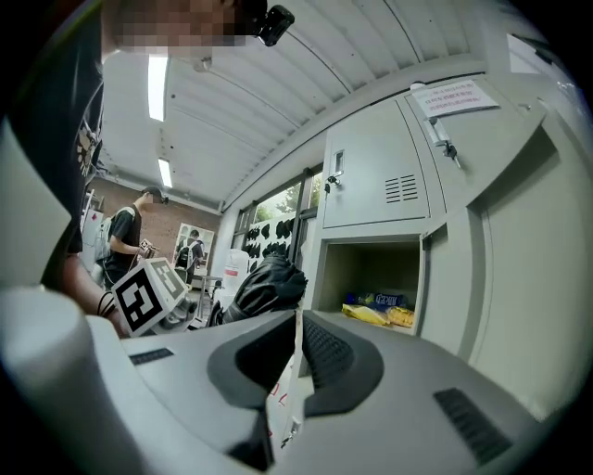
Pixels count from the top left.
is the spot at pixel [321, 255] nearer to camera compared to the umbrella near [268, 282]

no

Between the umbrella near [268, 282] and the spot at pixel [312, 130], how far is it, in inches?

around 67.8 inches

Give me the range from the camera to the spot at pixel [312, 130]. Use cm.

around 132.3 centimeters

